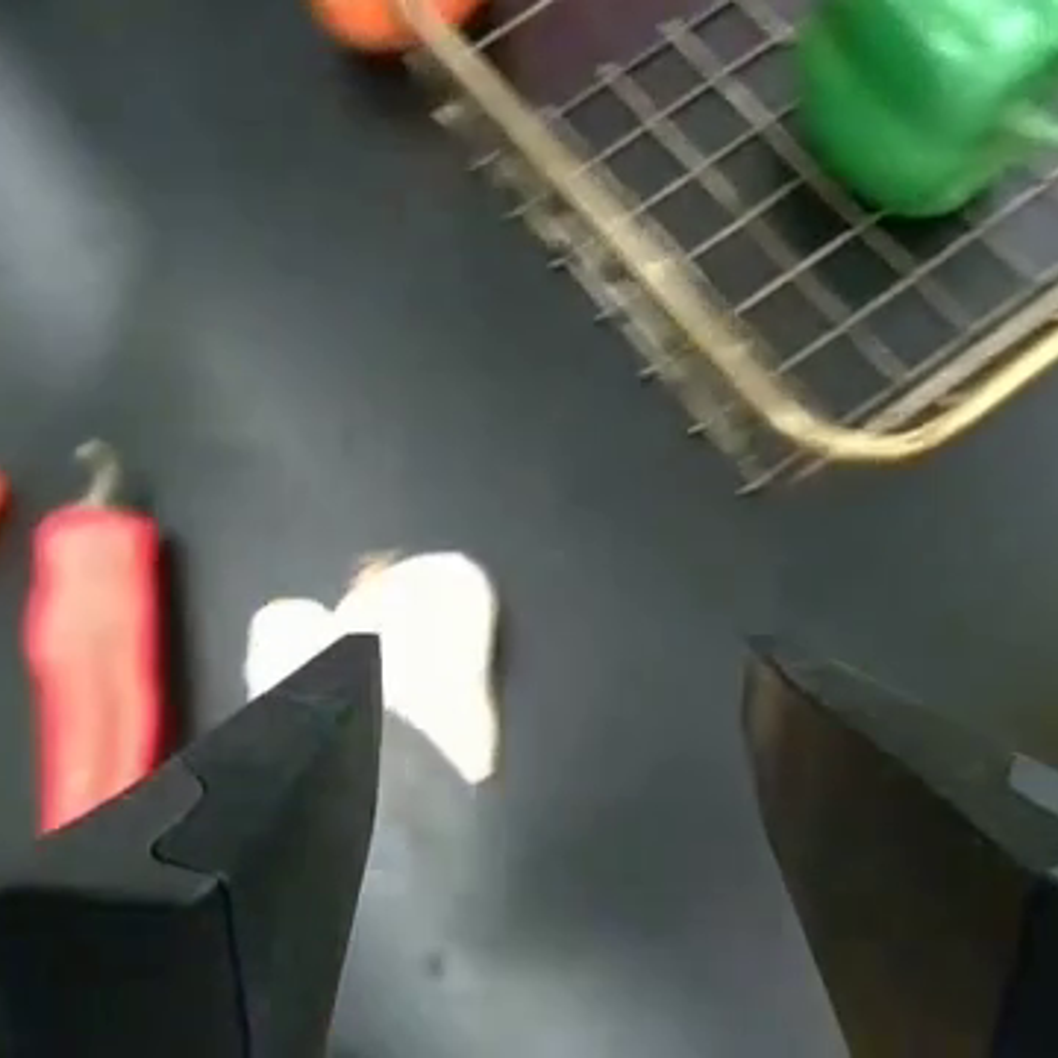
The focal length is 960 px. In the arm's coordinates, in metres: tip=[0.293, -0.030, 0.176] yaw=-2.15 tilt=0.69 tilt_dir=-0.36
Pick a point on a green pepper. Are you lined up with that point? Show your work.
Green pepper: pixel (933, 74)
Where the gripper would land if it went straight down: (638, 773)
Error right in the picture ≈ 0.089 m
Error up in the picture ≈ 0.179 m
Picture right, in the arm's axes = (cos(yaw), sin(yaw)) = (cos(-2.15), sin(-2.15)) = (-0.547, -0.837)
Picture up, in the arm's axes = (-sin(yaw), cos(yaw)) = (0.837, -0.547)
Move = error right * picture right + error up * picture up = 0.089 * (-0.547, -0.837) + 0.179 * (0.837, -0.547) = (0.101, -0.172) m
Target = tip + move = (0.293, -0.030) + (0.101, -0.172) = (0.394, -0.202) m
Length of the move = sqrt(0.101^2 + (-0.172)^2) = 0.199 m
Lined up (within 0.02 m)? 0.199 >= 0.02, so no
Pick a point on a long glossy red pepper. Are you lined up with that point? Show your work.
Long glossy red pepper: pixel (92, 621)
Where the gripper would land if it went straight down: (638, 773)
Error right in the picture ≈ -0.156 m
Error up in the picture ≈ 0.041 m
Picture right, in the arm's axes = (cos(yaw), sin(yaw)) = (cos(-2.15), sin(-2.15)) = (-0.547, -0.837)
Picture up, in the arm's axes = (-sin(yaw), cos(yaw)) = (0.837, -0.547)
Move = error right * picture right + error up * picture up = -0.156 * (-0.547, -0.837) + 0.041 * (0.837, -0.547) = (0.120, 0.108) m
Target = tip + move = (0.293, -0.030) + (0.120, 0.108) = (0.413, 0.078) m
Length of the move = sqrt(0.120^2 + 0.108^2) = 0.161 m
Lined up (within 0.02 m)? 0.161 >= 0.02, so no
